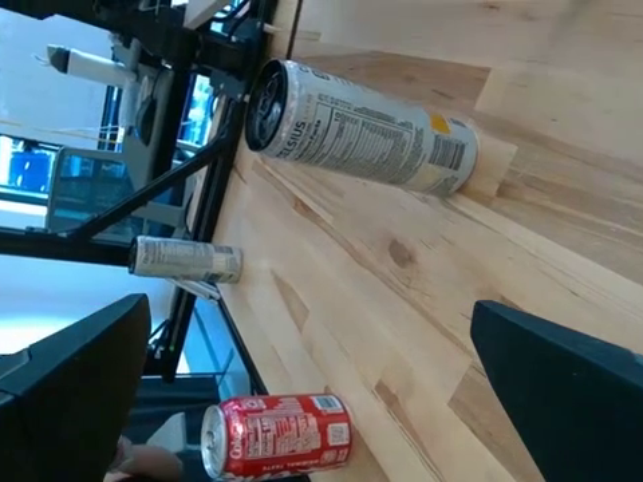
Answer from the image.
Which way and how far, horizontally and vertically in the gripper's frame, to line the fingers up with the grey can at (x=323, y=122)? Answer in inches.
Right 0.6 inches, up 1.3 inches.

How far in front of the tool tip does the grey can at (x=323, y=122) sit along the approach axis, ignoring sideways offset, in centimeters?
16.1 centimeters.

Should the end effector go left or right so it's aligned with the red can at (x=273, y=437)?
Left.

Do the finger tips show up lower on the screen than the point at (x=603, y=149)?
Yep.

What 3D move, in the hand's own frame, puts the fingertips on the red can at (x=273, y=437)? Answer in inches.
Left 0.6 inches, down 8.4 inches, forward 6.9 inches.

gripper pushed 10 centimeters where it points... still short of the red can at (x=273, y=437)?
Yep.

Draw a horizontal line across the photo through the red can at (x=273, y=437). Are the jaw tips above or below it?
Above.

